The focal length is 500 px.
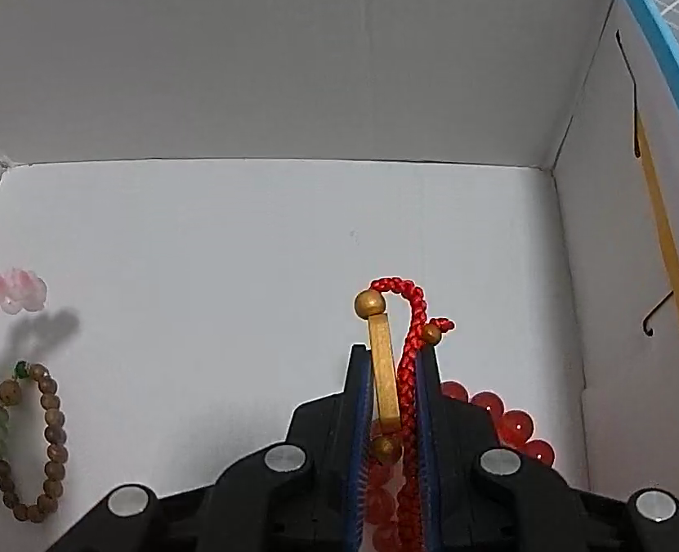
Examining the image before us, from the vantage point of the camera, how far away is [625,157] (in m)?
0.144

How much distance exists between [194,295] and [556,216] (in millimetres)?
169

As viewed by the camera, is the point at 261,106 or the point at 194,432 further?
the point at 261,106

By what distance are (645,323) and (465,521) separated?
3.92 inches

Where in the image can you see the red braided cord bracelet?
(413, 337)

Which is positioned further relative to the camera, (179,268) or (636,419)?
(179,268)

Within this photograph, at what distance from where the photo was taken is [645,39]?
121 mm

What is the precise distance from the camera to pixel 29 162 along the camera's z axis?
10.28 inches

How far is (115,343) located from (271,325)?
73mm

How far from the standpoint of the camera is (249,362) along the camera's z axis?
19.9 centimetres

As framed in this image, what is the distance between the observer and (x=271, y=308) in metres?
0.209

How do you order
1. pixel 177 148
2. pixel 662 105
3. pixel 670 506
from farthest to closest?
1. pixel 177 148
2. pixel 662 105
3. pixel 670 506

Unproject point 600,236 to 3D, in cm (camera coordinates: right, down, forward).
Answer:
(9.7, -1.4, 16.9)

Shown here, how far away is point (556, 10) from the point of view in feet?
0.505

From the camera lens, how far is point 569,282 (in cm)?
20.3

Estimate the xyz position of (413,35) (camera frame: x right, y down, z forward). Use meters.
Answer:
(0.027, -0.092, 0.175)

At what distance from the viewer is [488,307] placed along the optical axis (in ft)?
0.662

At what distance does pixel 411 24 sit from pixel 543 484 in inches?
6.43
